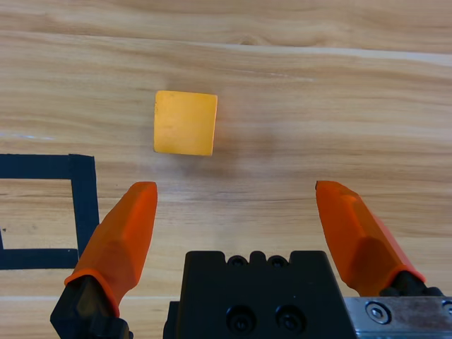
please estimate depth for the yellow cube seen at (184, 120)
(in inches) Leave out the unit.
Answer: 6.9
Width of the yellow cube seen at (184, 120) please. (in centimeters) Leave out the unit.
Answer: 3.7
